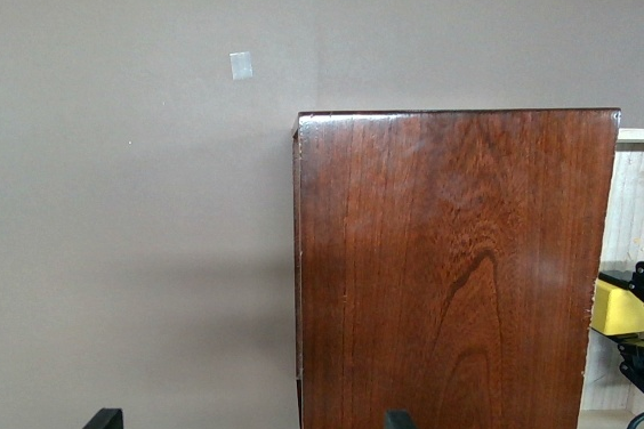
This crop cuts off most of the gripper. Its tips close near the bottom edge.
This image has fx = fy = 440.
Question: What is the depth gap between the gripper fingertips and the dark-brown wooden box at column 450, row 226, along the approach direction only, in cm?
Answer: 20.9 cm.

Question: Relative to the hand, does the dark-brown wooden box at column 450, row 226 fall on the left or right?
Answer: Right.

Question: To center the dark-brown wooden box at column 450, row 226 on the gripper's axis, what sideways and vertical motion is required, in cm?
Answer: 14.9 cm right, 7.0 cm up.

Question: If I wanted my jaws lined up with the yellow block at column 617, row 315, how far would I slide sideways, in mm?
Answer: 337 mm right.

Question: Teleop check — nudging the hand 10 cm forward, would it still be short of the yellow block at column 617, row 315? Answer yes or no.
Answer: Yes.

